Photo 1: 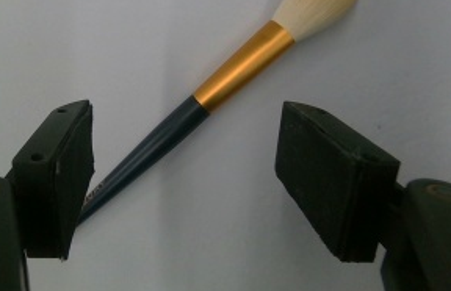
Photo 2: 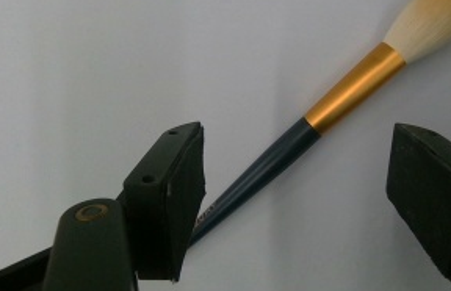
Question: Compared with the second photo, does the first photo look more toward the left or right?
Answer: right

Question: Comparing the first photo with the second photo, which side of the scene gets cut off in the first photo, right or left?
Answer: left

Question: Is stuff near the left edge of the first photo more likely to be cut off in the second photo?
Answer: no

